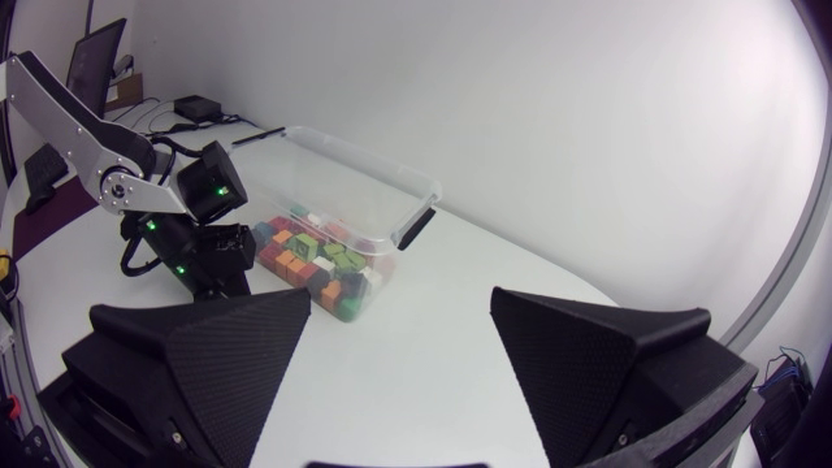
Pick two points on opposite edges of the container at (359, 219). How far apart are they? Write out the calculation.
True size ≈ 23.2 cm
Edges: (279, 277), (352, 146)
Size in the image = sqrt((352 - 279)^2 + (277 - 146)^2) = 150 px
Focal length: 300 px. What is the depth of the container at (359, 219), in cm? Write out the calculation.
Distance from the camera = focal length * true size / size in the image = 300 * 23.2 / 150 = 46.4 cm
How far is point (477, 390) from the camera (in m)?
0.341
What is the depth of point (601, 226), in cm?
56.7
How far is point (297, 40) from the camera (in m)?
0.709
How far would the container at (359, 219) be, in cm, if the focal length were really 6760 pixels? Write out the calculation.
Distance from the camera = focal length * true size / size in the image = 6760 * 23.2 / 150 = 1045.5 cm
